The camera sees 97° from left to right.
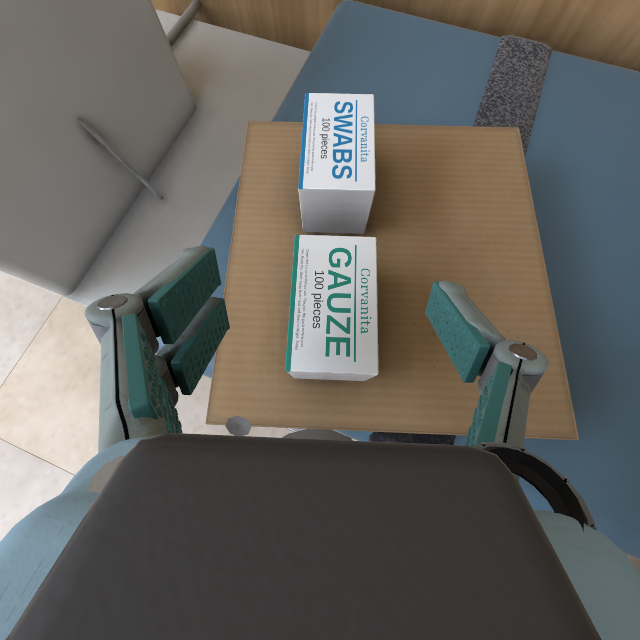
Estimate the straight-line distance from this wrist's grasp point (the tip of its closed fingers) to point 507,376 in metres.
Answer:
0.076

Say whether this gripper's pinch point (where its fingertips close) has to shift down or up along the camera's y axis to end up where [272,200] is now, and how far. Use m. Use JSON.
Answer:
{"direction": "up", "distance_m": 0.113}

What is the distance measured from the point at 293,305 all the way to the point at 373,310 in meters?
0.054

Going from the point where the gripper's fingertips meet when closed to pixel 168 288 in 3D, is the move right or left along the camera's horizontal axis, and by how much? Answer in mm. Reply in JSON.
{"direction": "left", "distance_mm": 53}

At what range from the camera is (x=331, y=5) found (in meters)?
0.506

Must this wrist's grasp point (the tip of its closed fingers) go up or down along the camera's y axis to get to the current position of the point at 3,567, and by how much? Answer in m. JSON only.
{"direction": "down", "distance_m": 0.036}

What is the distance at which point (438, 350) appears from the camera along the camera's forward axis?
245 mm

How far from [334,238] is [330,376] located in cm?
10.0

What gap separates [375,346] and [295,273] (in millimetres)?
75

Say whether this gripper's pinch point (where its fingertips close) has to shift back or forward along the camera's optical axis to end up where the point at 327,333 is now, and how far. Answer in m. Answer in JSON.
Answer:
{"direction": "forward", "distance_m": 0.055}

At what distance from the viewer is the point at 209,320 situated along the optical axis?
4.98 inches

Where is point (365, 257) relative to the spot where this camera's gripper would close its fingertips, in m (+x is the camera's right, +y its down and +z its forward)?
(0.030, -0.036, 0.070)

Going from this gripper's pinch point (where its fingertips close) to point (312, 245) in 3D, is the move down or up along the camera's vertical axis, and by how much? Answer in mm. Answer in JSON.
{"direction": "up", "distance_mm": 46}

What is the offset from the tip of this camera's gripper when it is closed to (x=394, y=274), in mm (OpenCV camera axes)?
(67, -34, 132)

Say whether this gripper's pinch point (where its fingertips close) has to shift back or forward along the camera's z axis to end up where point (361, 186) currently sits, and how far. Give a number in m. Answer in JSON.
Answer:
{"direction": "forward", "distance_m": 0.087}

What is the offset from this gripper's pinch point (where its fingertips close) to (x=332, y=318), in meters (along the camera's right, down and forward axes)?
(0.006, 0.007, 0.058)

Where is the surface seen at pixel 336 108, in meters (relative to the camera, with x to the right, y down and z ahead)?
(0.014, -0.180, 0.241)

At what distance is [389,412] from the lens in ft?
0.757

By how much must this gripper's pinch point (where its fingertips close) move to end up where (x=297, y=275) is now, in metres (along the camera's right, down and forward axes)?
(-0.018, -0.023, 0.067)

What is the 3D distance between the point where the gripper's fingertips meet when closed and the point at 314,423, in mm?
133
